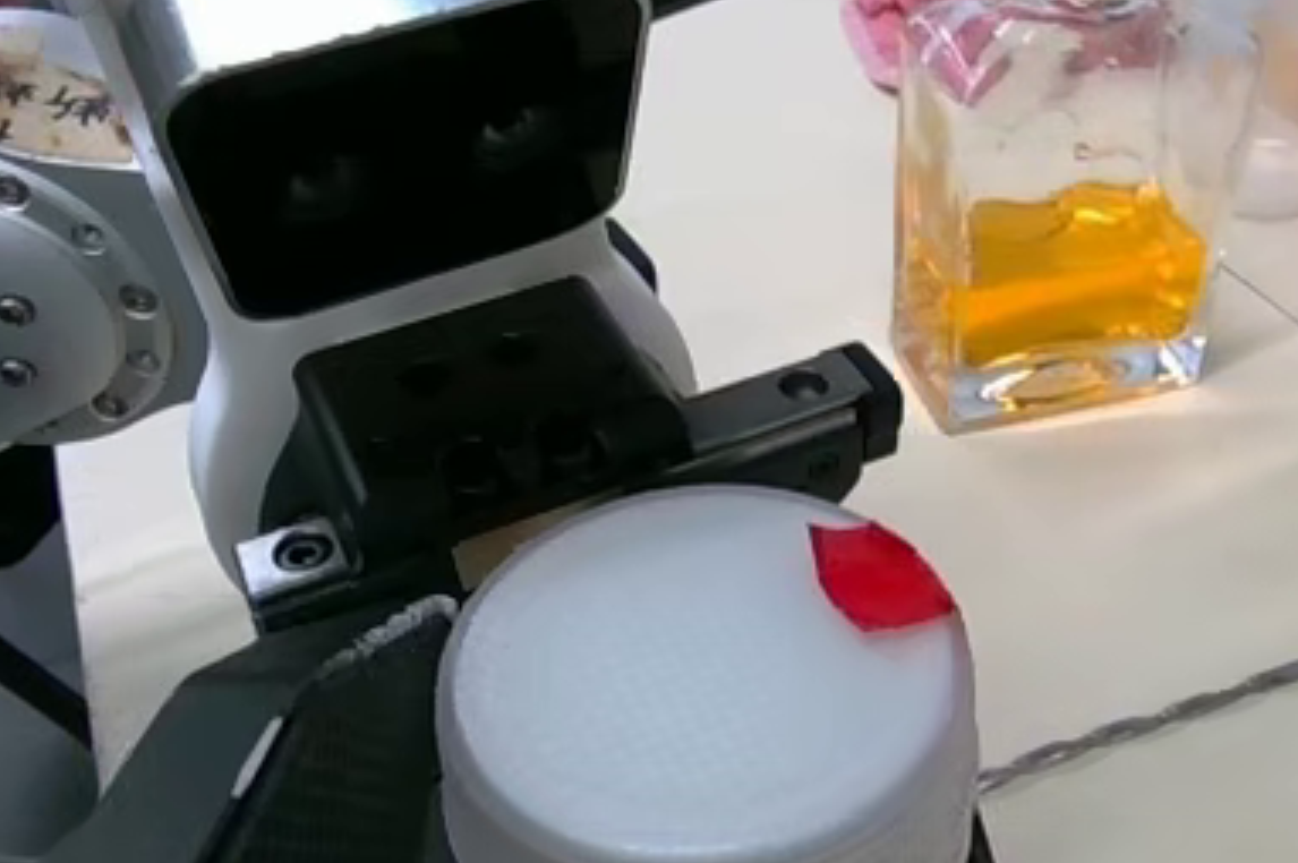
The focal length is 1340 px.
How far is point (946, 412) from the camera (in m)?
0.414
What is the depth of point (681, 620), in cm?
10.2
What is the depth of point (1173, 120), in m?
0.375
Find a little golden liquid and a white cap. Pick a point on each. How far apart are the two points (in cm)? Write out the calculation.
Little golden liquid: at (1038, 304), depth ≈ 40.2 cm
White cap: at (711, 783), depth ≈ 9.0 cm
Gap across the image ≈ 11.9 cm
Depth gap = 40.2 − 9.0 = 31.2 cm
Straight-line distance = √(gap across the image² + depth gap²) = √(11.9² + 31.2²) = 33.4 cm
